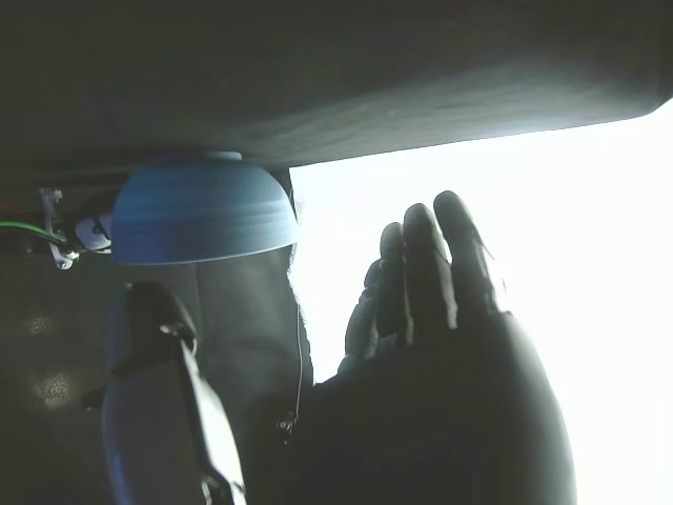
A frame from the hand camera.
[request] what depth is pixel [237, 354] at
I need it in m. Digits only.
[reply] 0.742
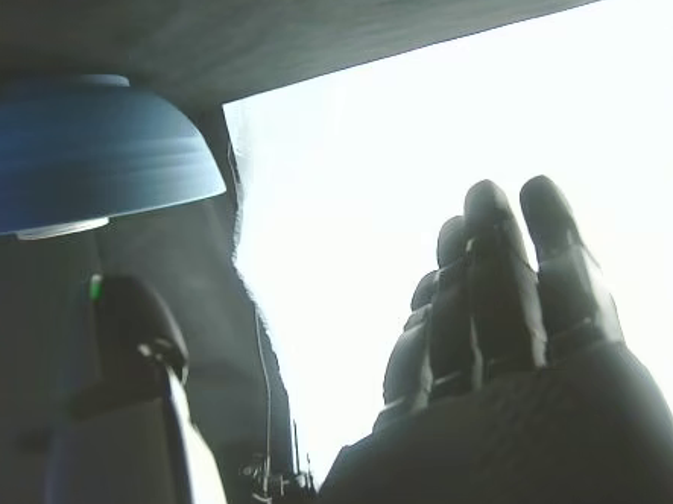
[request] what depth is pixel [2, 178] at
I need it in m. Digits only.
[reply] 0.225
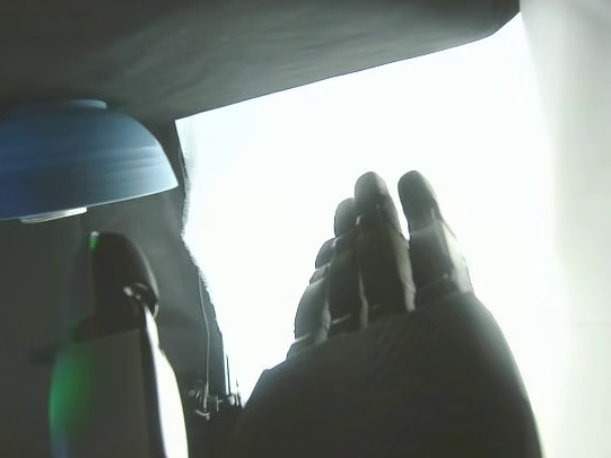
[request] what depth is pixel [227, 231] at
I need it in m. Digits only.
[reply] 0.508
